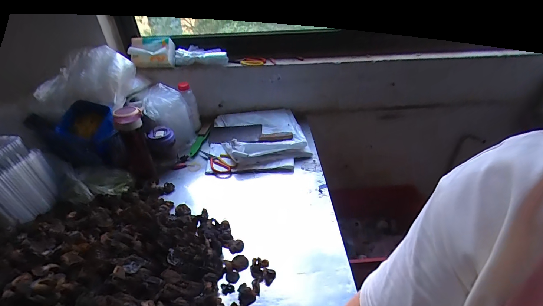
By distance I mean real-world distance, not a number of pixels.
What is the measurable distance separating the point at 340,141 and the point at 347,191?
34.0cm

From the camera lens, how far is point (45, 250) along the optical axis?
485 mm

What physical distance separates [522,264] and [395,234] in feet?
5.107

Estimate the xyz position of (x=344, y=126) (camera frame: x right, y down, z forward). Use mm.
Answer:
(348, -129, 1260)

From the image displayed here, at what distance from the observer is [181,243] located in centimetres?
63.0

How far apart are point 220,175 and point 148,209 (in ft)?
0.834

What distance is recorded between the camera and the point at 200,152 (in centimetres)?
97.3

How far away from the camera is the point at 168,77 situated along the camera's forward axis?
1.017 meters

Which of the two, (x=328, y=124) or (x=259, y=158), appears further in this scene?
(x=328, y=124)

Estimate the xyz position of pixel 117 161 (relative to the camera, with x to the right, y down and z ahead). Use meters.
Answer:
(-0.488, 0.028, 0.834)

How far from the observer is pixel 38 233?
55.1 centimetres

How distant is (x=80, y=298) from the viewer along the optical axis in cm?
43.1

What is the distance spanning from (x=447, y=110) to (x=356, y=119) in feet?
1.365

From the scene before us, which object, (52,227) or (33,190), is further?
(33,190)

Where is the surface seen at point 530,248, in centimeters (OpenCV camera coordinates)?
(16.6, 6.1, 16.8)

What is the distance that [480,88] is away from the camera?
1.137 m

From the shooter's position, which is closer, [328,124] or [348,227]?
[328,124]

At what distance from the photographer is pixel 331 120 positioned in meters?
1.250

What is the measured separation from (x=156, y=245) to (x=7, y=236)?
0.876 feet

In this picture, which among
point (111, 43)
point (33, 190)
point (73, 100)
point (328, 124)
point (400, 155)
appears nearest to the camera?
point (33, 190)

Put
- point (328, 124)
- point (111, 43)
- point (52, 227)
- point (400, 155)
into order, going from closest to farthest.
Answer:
1. point (52, 227)
2. point (111, 43)
3. point (328, 124)
4. point (400, 155)

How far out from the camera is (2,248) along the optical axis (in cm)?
48.5

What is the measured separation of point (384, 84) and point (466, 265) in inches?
42.57
